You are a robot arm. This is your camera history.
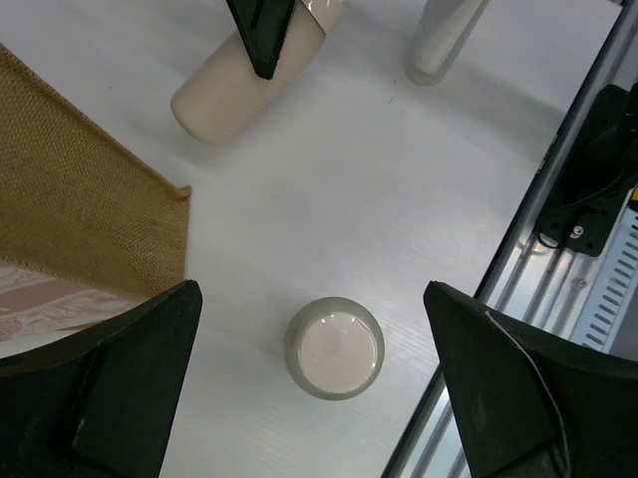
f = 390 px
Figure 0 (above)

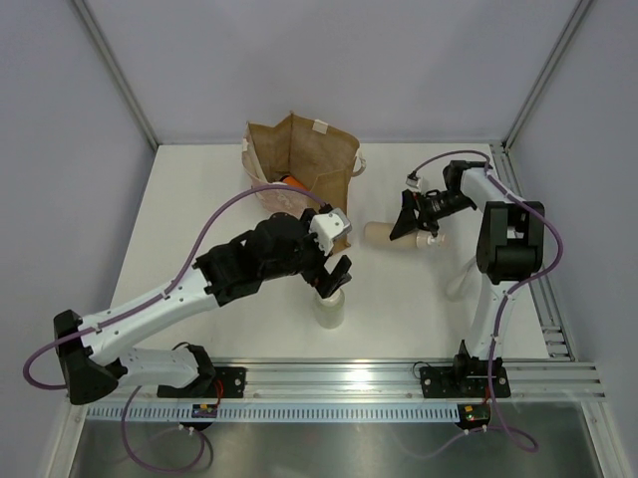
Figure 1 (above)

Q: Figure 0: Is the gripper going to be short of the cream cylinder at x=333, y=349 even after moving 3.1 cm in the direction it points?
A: no
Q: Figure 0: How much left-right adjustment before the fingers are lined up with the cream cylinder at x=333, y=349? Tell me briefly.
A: Estimate: 1.0 cm right.
